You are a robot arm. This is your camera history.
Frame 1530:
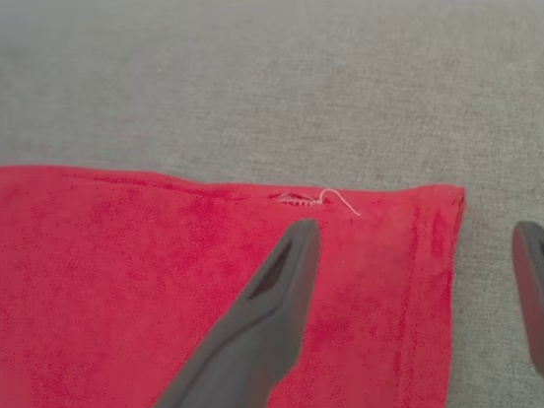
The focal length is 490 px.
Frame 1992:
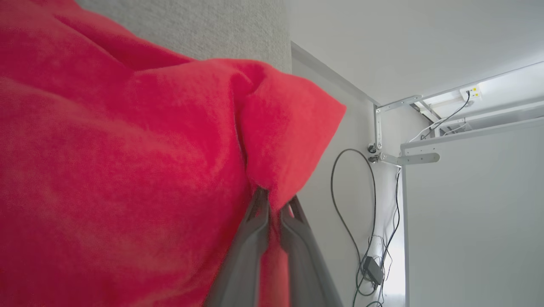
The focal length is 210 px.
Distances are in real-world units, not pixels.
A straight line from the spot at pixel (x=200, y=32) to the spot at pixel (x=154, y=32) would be 1.5 inches long.
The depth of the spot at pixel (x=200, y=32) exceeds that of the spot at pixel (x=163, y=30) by 0.9 inches.
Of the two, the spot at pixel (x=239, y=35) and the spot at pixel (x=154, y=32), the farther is the spot at pixel (x=239, y=35).
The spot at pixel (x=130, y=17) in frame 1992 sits 5.2 inches from the camera.
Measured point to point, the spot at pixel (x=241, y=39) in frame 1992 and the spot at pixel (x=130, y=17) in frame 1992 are 3.9 inches apart.
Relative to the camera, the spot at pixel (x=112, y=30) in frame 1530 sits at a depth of 13.1 inches.
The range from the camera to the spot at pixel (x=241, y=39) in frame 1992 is 8.1 inches.
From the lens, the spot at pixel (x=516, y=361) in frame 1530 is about 6.3 inches away.
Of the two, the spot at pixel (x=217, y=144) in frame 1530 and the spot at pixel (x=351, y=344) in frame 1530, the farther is the spot at pixel (x=217, y=144) in frame 1530.
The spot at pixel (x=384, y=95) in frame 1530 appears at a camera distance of 9.4 inches.
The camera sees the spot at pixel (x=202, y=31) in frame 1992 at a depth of 6.7 inches.
